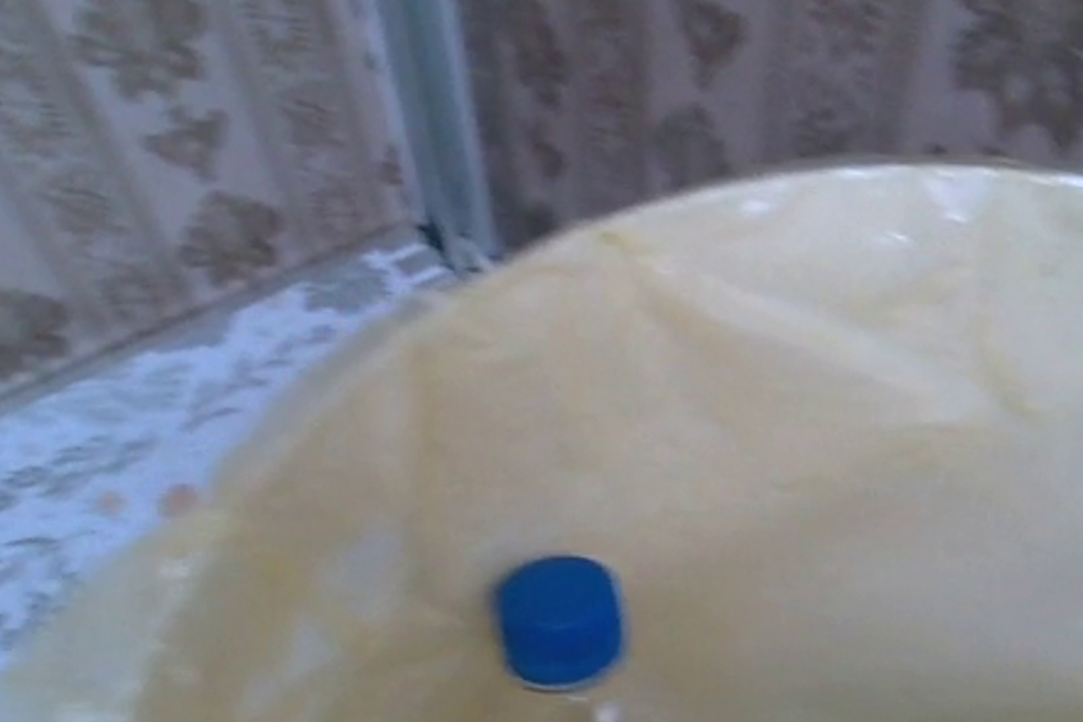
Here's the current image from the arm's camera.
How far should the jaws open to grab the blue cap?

2.8 cm

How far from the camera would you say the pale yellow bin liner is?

25.1 cm

